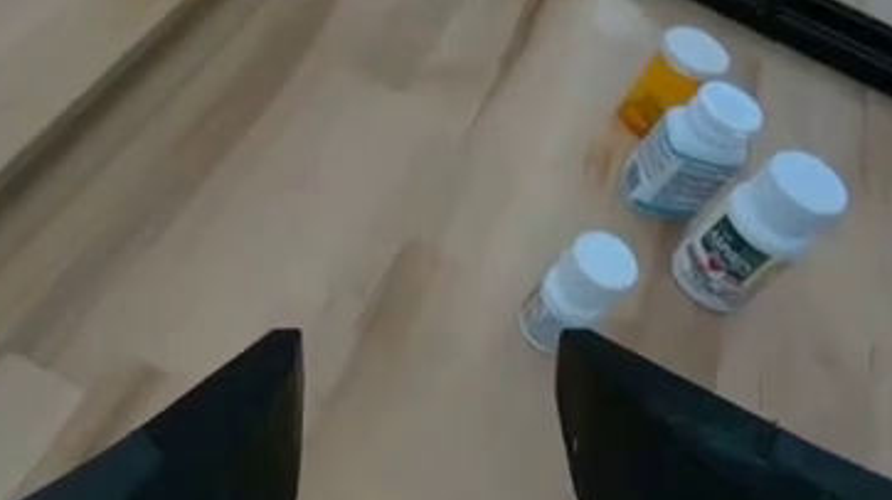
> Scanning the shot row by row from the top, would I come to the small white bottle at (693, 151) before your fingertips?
Yes
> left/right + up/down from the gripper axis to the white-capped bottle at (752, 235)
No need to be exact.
Right 20 cm / down 9 cm
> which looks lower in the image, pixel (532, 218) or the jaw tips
The jaw tips
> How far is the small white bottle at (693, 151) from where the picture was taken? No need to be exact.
About 47 cm
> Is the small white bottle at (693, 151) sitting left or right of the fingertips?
Right
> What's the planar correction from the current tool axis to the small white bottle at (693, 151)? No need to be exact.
Right 18 cm / down 6 cm
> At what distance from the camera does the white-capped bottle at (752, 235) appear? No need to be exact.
About 43 cm
